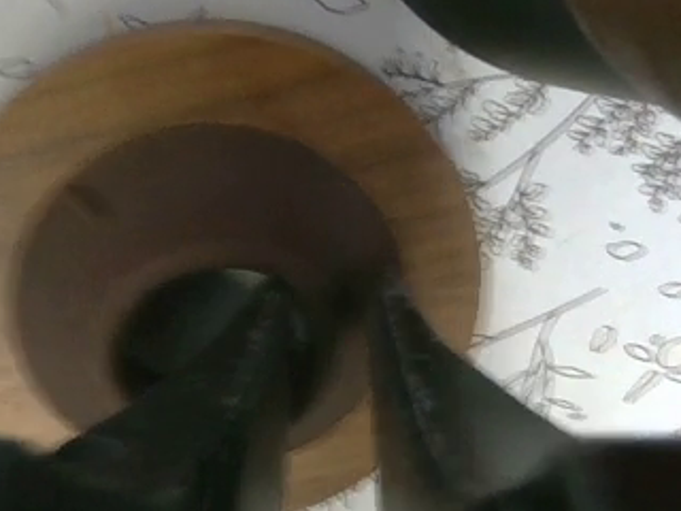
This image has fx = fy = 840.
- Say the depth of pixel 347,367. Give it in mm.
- 155 mm.
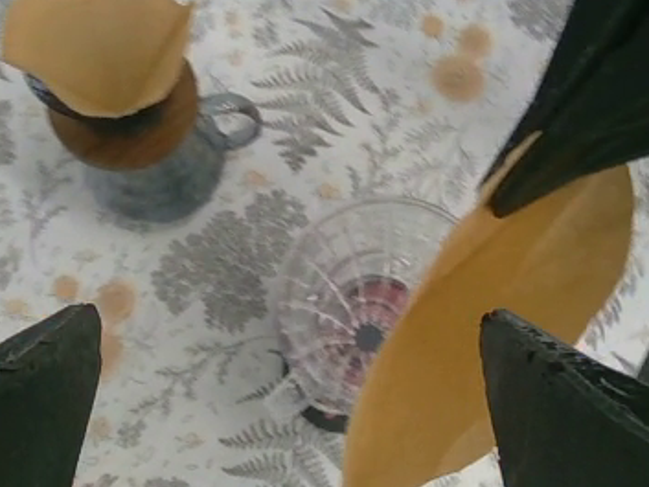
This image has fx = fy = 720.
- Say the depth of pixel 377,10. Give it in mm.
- 626 mm.
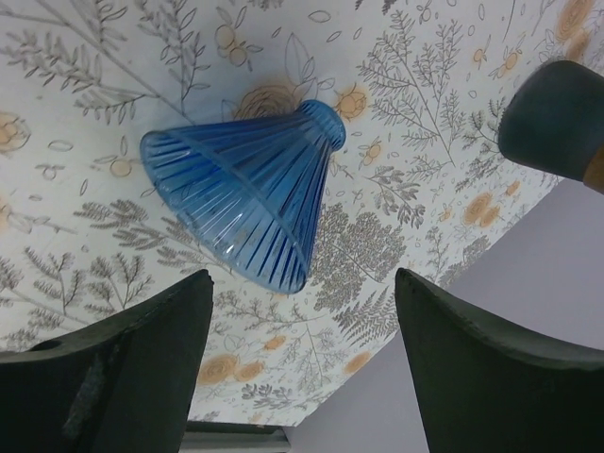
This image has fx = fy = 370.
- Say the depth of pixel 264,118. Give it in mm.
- 165 mm.
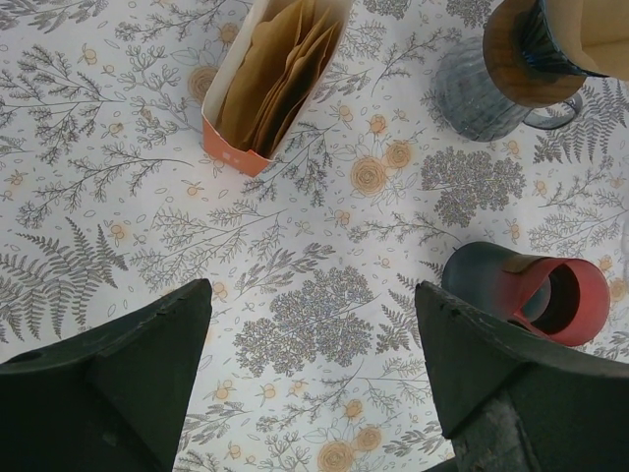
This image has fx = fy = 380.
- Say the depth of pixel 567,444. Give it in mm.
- 62 mm.
